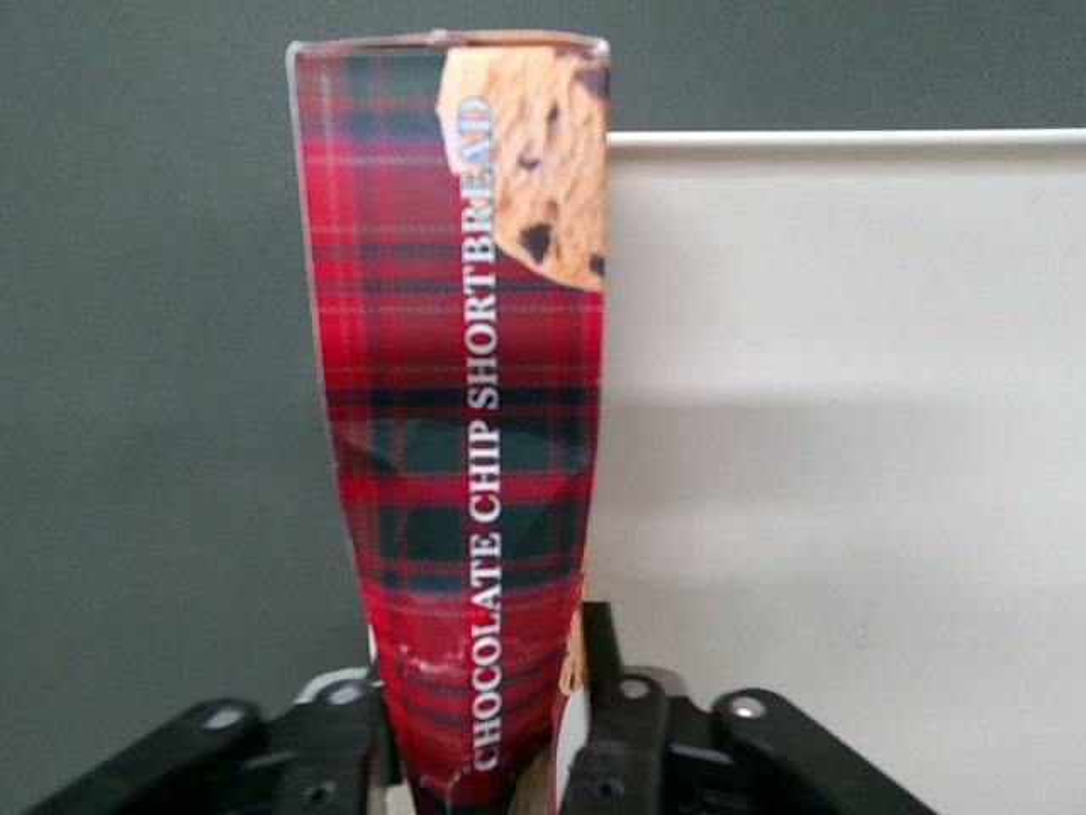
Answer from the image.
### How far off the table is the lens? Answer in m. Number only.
0.179

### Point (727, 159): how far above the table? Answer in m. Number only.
0.000

